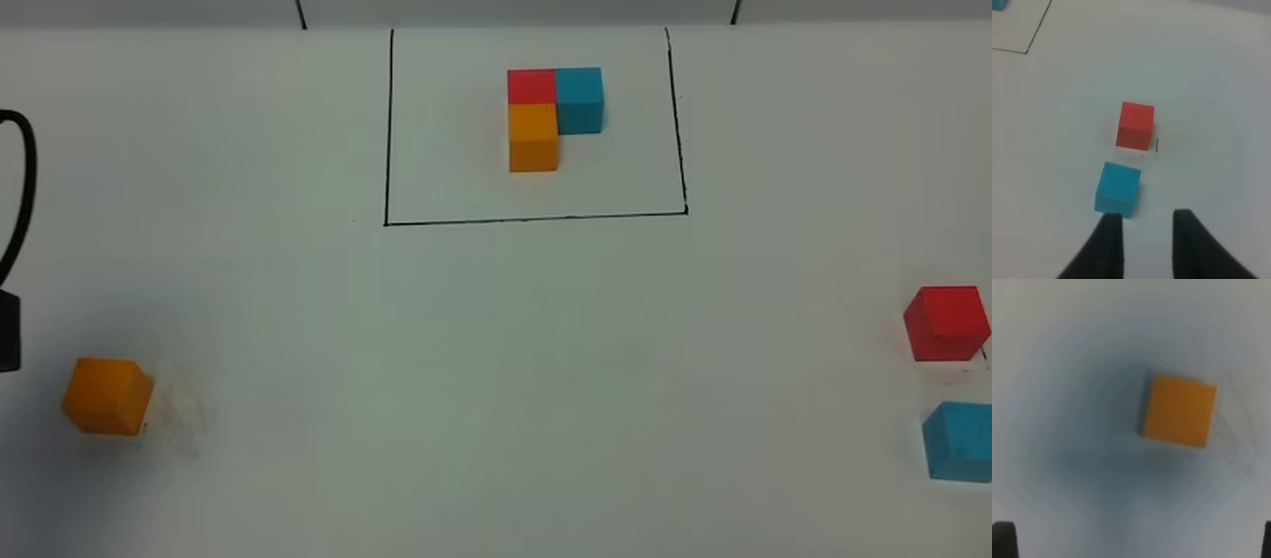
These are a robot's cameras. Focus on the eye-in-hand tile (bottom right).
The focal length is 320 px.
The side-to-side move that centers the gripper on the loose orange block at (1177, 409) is 3.5 centimetres to the right.
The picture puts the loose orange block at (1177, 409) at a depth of 25.5 centimetres.
